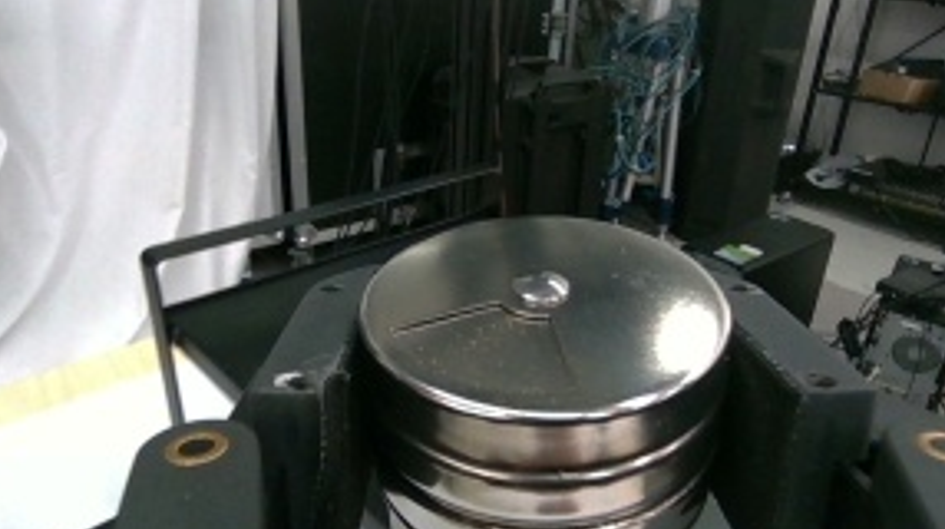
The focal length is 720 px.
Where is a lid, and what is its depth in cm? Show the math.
Pixel: (543, 319)
Edges: (361, 320), (728, 320)
Size in pixels = 728 - 361 = 367 px
Real size ≈ 4.2 cm
Depth = focal length × real size / size in pixels = 720 × 4.2 / 367 = 8.2 cm
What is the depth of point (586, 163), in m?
2.14
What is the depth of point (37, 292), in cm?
163.4
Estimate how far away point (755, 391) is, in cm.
7.9
